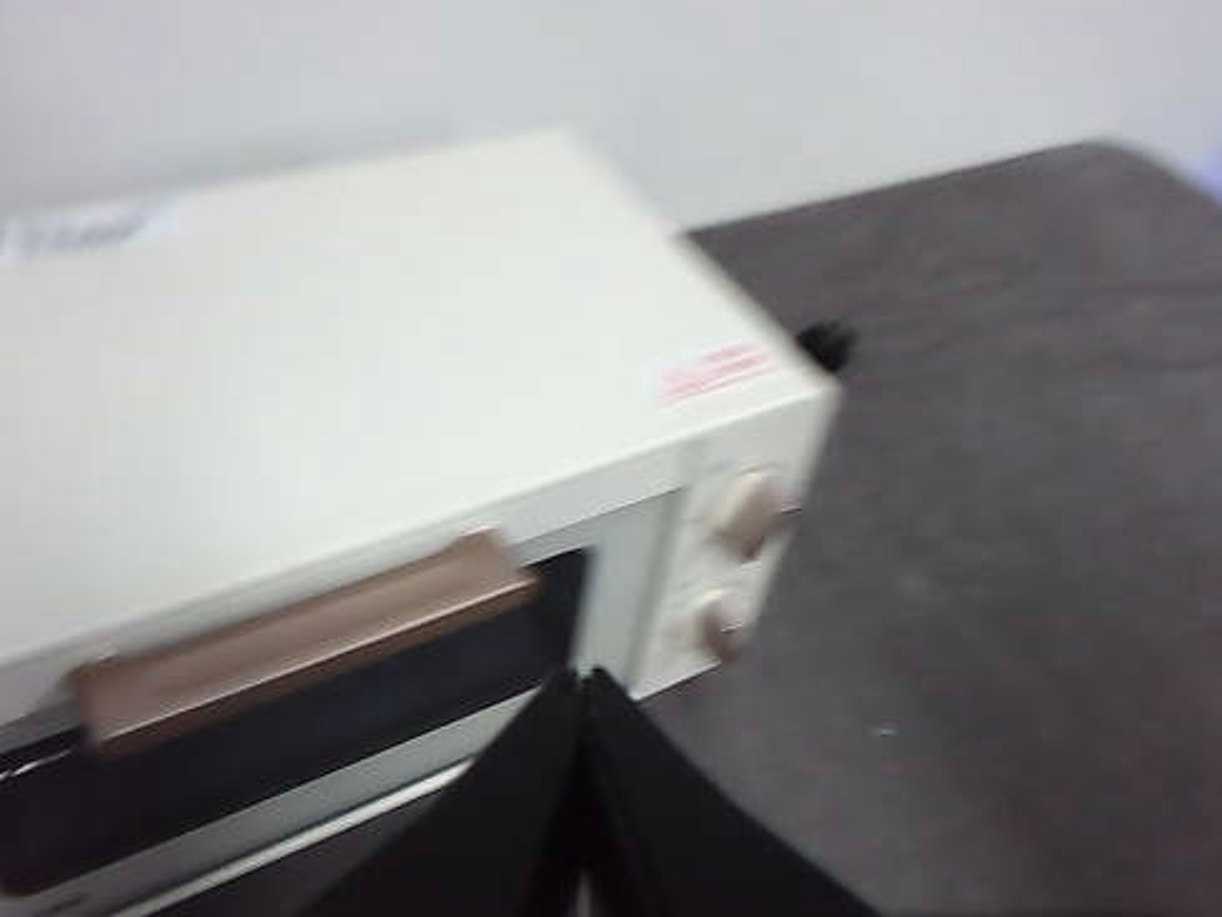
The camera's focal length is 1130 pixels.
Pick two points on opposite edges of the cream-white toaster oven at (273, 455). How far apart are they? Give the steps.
Actual size ≈ 27.1 cm
Endpoints: (226, 185), (339, 827)
Size in the image = √((339 − 226)² + (827 − 185)²) = 652 px
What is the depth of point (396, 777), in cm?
47.3
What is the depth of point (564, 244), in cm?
47.7
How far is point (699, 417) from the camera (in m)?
0.41
